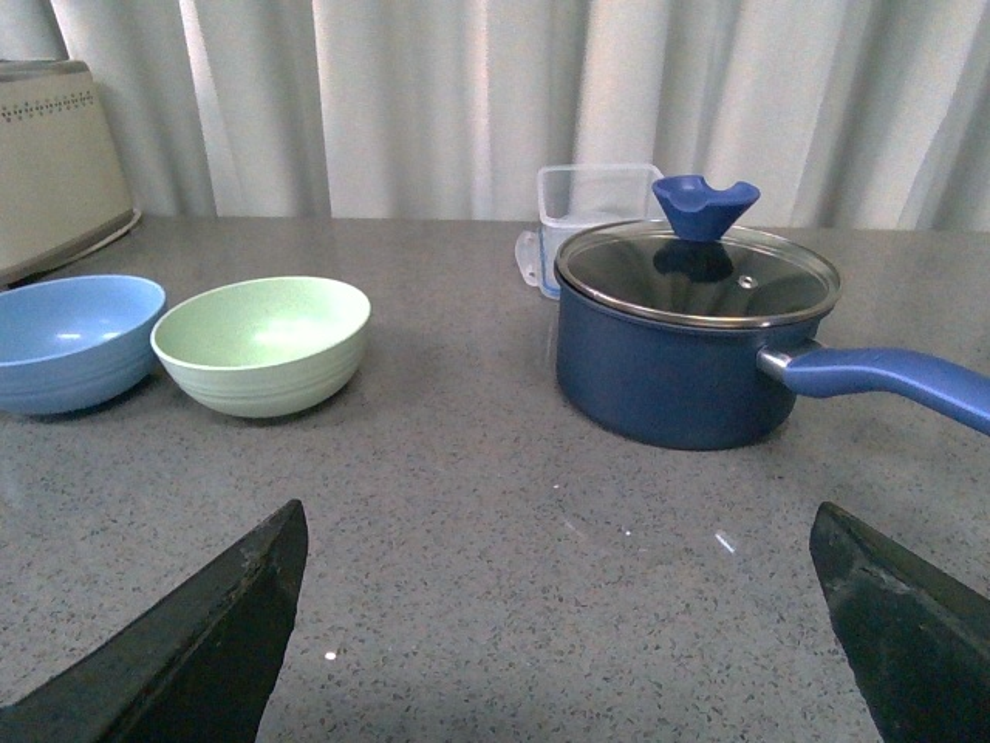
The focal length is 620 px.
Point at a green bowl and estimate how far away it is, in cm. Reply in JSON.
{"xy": [263, 347], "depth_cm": 45.4}
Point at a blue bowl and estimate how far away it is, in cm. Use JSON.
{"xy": [73, 333], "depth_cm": 45.7}
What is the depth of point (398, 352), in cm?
47.6
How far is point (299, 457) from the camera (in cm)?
36.5
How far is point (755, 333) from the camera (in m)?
0.320
